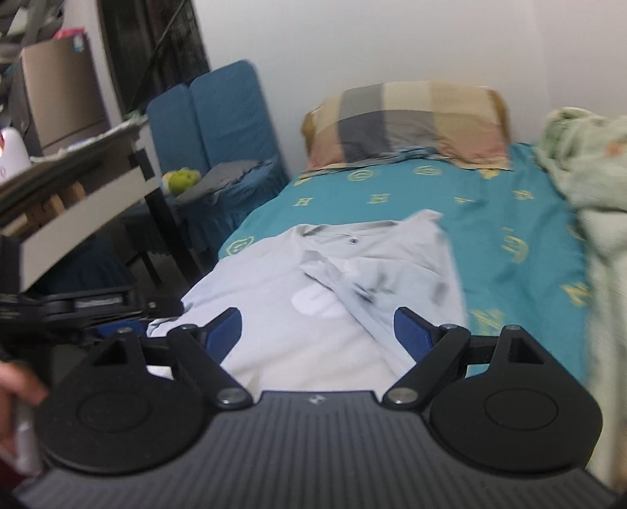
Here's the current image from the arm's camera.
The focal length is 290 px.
[request] Is the distance from the camera to the surface at (192, 72) smaller than the distance from the camera to the surface at (124, 168)?
A) No
B) Yes
[reply] A)
[request] Tell me the distance from the viewpoint to the surface at (140, 230).
A) 113.9 cm
B) 233.2 cm
C) 163.0 cm
[reply] A)
[request] Could you work out the distance between the surface at (507, 80) and the surface at (124, 168)?
A) 88.2 cm
B) 231.5 cm
C) 142.9 cm
[reply] C)
